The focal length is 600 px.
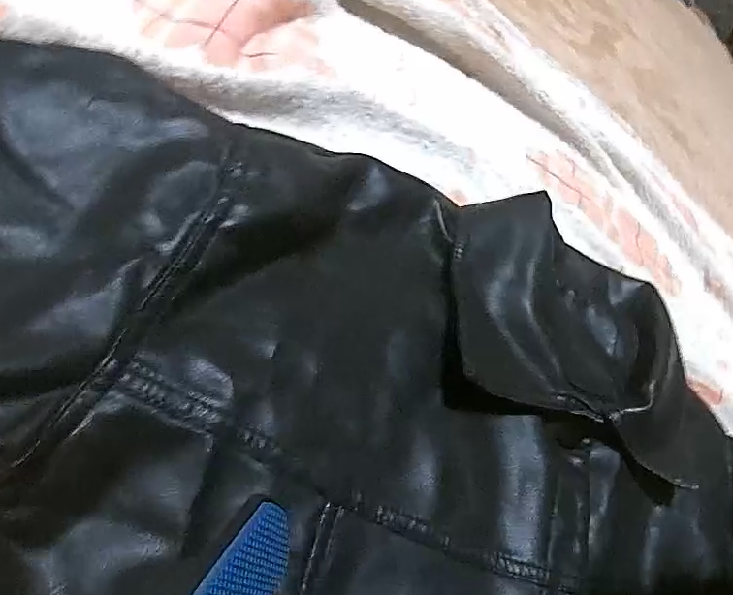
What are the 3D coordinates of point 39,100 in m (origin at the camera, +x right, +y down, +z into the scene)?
(-0.134, -0.077, 0.202)

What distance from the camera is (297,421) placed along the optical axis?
21.8cm

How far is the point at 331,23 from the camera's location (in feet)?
1.185

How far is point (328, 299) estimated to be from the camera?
9.83 inches

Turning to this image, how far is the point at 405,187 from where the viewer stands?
0.977ft

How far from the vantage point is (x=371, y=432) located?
0.235 m

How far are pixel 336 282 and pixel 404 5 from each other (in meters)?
0.245

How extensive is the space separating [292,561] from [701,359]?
385mm

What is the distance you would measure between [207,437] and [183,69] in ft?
0.575

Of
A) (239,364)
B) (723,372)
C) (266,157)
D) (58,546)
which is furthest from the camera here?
(723,372)

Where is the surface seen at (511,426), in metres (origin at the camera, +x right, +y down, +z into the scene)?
(0.068, 0.062, 0.275)

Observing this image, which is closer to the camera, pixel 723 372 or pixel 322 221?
pixel 322 221

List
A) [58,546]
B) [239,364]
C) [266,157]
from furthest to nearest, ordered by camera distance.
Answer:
[266,157] → [239,364] → [58,546]

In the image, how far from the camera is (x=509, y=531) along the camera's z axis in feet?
0.811

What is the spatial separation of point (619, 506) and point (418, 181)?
20.5cm

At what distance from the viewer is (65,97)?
0.683 ft

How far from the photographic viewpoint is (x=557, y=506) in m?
0.268

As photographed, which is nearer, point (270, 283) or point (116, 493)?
point (116, 493)

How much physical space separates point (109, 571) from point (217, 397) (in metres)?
0.070

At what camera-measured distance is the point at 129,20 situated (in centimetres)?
27.2

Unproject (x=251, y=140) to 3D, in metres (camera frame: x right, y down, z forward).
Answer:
(-0.050, -0.064, 0.242)

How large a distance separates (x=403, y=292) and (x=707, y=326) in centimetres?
33.8
